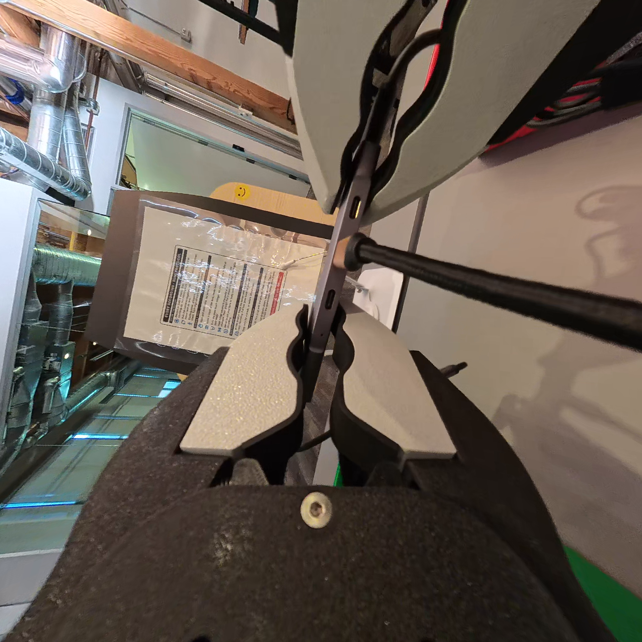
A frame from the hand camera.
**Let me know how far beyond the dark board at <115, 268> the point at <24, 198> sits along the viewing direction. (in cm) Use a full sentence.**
Along the optical axis, the point at <24, 198> lies beyond the dark board at <115, 268> by 151 cm.

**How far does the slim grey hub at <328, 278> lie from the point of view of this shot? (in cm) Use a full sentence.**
The camera is separated from the slim grey hub at <328, 278> by 11 cm.

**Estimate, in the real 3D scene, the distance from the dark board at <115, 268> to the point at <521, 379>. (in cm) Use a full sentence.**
The actual distance between the dark board at <115, 268> and the point at <521, 379> is close to 63 cm.

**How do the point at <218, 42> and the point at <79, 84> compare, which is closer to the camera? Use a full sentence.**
Between the point at <79, 84> and the point at <218, 42>, the nearer to the camera turns out to be the point at <79, 84>.

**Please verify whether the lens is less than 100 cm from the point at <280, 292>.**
Yes.

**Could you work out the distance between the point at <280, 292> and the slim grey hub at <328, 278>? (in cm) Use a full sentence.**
The real-world distance between the point at <280, 292> and the slim grey hub at <328, 278> is approximately 34 cm.

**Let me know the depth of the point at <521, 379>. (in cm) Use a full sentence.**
The image puts the point at <521, 379> at a depth of 28 cm.

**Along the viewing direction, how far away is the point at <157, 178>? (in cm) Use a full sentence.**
The estimated depth of the point at <157, 178> from the camera is 373 cm.

